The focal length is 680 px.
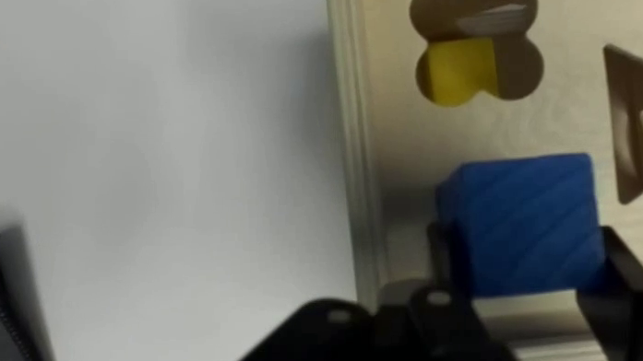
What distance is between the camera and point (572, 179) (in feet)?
0.48

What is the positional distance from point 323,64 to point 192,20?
0.07 meters

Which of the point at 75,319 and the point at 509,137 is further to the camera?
the point at 75,319

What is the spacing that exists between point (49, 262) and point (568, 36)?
265mm

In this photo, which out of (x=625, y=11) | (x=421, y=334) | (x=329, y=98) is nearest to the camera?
(x=421, y=334)

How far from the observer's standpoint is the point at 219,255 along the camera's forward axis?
33.5cm

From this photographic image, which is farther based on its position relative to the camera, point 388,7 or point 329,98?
point 329,98

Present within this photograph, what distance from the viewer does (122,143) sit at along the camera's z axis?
13.48 inches

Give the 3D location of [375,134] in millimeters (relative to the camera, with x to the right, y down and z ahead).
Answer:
(16, -13, 196)

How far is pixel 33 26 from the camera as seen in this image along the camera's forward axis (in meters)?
0.35

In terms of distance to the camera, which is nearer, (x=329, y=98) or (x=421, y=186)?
(x=421, y=186)

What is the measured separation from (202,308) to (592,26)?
0.737 feet

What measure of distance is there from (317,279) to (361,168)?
0.15m

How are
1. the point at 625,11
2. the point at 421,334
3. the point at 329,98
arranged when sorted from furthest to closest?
the point at 329,98 → the point at 625,11 → the point at 421,334

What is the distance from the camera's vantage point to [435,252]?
0.15 m

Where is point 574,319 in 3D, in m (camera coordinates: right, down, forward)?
(0.076, 0.042, 0.197)

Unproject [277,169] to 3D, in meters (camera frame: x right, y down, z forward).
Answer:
(-0.021, -0.005, 0.335)

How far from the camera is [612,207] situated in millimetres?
190

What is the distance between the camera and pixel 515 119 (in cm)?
19.4

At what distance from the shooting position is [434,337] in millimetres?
110

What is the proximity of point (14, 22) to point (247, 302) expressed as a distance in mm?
178

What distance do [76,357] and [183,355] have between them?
0.05m

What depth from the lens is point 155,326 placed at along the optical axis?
33.6cm
